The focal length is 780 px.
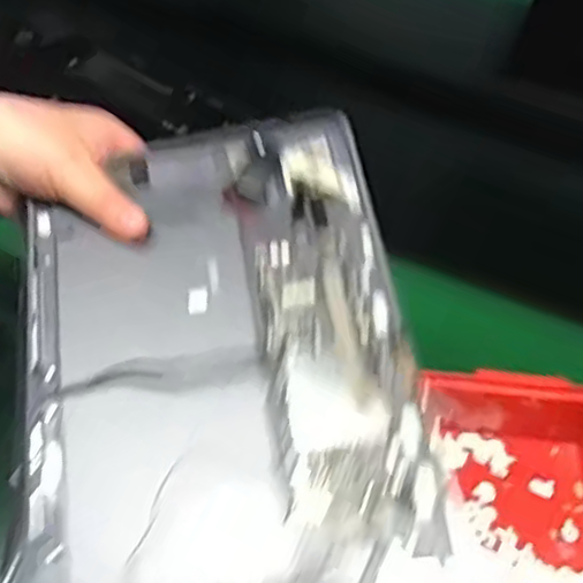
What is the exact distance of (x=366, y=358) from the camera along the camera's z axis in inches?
13.70

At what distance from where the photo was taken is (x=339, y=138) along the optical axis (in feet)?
1.310

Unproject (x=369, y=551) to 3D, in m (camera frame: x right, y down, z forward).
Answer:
(0.029, 0.102, 0.310)

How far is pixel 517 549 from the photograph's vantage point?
459 mm

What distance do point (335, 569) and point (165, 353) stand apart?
119 mm

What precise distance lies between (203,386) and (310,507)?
7.0 cm

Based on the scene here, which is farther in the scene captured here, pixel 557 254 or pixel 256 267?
pixel 557 254

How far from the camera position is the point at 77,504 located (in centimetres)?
31.6

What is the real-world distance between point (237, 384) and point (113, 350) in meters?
0.060

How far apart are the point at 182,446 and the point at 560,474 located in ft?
0.862

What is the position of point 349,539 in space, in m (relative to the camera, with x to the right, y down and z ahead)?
(0.022, 0.098, 0.312)

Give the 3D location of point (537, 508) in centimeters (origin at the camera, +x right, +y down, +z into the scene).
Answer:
(14.0, 12.6, 47.4)

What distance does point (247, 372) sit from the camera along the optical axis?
0.346 metres

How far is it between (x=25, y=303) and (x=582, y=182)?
591mm

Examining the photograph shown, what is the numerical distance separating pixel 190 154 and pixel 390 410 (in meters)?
0.167

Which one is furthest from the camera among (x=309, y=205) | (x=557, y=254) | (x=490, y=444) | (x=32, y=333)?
(x=557, y=254)

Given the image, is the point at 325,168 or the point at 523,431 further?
the point at 523,431

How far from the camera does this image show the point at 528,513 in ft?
1.546

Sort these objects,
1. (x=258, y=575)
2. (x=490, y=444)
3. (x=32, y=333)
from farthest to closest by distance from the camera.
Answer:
(x=490, y=444) > (x=32, y=333) > (x=258, y=575)

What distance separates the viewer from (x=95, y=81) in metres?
0.622

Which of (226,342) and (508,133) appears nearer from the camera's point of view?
(226,342)

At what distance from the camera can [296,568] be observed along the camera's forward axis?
30.6 cm

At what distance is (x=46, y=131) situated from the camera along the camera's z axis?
1.207 ft
